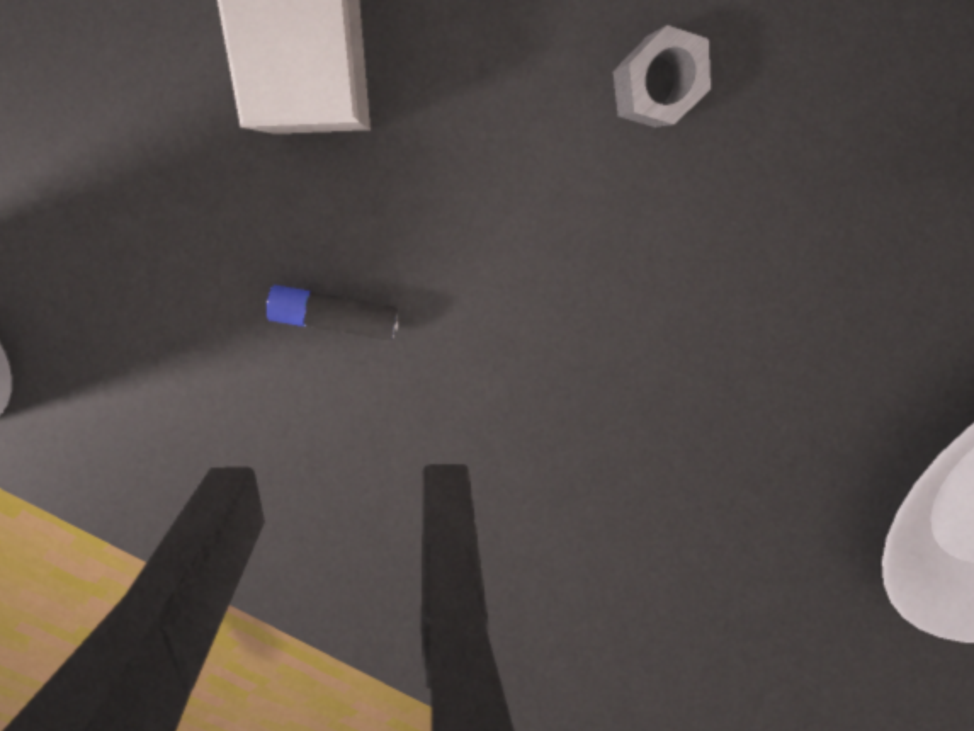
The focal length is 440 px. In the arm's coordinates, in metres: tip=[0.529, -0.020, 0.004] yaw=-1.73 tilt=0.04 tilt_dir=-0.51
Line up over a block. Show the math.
Block: pixel (288, 0)
Going straight down, the gripper lands at: (381, 328)
Gap right in the picture ≈ -0.018 m
Gap up in the picture ≈ 0.101 m
Picture right, in the arm's axes = (cos(yaw), sin(yaw)) = (cos(-1.73), sin(-1.73)) = (-0.159, -0.987)
Picture up, in the arm's axes = (-sin(yaw), cos(yaw)) = (0.987, -0.159)
Move = gap right × picture right + gap up × picture up = -0.018 × (-0.159, -0.987) + 0.101 × (0.987, -0.159) = (0.103, 0.002) m
Goal = tip + move = (0.529, -0.020) + (0.103, 0.002) = (0.632, -0.018) m
Distance to move = √(0.103² + 0.002²) = 0.103 m
Lined up before the move (within 0.02 m)? 0.103 ≥ 0.02, so no
